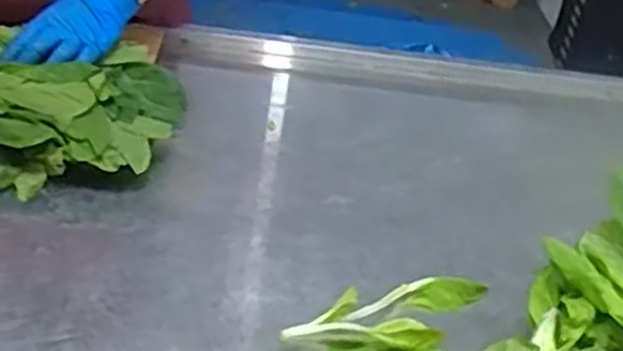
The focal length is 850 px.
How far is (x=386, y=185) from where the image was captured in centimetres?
93.7

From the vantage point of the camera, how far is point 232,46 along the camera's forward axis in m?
1.134

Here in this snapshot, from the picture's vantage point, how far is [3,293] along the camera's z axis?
0.737 meters

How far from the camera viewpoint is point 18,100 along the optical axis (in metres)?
0.841

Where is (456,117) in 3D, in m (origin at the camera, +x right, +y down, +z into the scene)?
(0.181, -0.073, 1.069)

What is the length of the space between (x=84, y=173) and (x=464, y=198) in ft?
1.346

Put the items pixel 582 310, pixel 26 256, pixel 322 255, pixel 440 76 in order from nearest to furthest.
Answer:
pixel 582 310, pixel 26 256, pixel 322 255, pixel 440 76

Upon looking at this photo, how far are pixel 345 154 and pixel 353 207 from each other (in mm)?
80

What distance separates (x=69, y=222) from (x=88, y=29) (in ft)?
0.744

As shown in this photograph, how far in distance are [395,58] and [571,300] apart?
20.96 inches

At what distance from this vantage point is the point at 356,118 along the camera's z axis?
3.377ft

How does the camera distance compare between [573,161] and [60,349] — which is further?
[573,161]

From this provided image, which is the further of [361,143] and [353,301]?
[361,143]

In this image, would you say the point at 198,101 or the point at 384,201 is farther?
the point at 198,101

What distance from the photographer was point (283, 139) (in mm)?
982

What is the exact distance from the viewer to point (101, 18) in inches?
37.23

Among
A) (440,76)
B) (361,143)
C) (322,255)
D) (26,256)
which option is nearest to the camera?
(26,256)

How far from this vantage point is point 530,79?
114.3cm

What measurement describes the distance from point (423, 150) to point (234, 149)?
0.221m

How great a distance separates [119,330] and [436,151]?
0.445 metres

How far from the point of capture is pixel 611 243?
75.8cm

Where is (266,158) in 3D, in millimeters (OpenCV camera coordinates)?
(-52, -19, 958)

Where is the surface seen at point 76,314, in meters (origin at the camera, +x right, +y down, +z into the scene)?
(-0.204, 0.120, 0.730)
